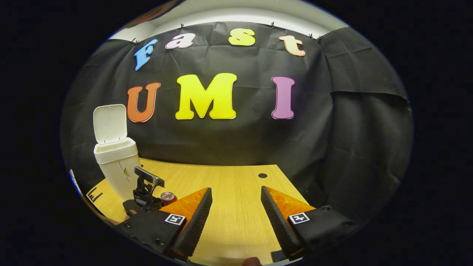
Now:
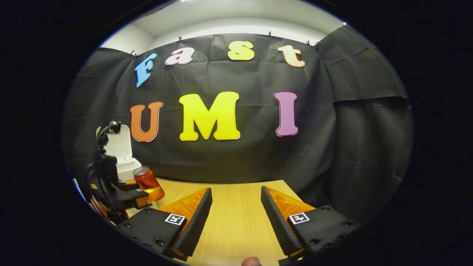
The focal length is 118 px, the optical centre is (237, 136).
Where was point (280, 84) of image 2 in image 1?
[279, 69]
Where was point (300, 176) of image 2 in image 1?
[294, 162]
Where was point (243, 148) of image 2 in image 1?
[238, 128]
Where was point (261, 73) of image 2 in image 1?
[261, 58]
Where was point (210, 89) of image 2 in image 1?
[208, 71]
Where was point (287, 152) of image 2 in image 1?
[282, 135]
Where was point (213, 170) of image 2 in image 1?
[206, 150]
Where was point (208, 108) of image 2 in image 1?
[205, 88]
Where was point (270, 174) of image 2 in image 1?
[263, 157]
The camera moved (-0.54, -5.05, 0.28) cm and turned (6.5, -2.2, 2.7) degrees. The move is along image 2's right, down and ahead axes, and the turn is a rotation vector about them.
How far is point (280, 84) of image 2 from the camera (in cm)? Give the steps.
Match in image 1: (279, 69)
Lens distortion: too large to triangulate
Estimated depth ≈ 66.2 cm
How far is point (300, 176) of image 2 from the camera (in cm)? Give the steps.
Match in image 1: (294, 162)
Lens distortion: too large to triangulate
Estimated depth ≈ 72.1 cm
